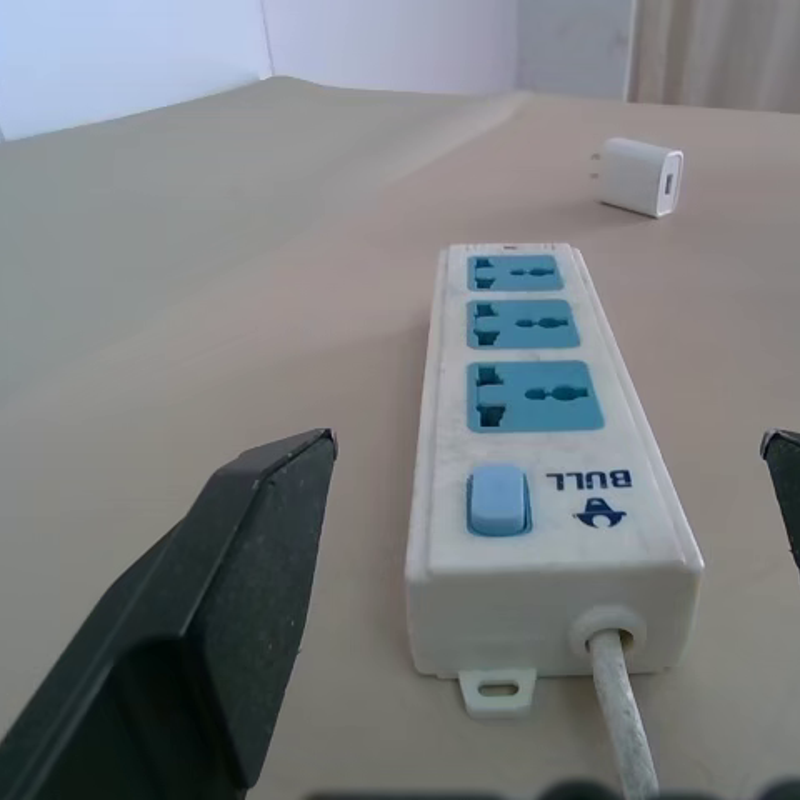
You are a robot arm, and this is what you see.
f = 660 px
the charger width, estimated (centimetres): 5.0
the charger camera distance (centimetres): 37.9
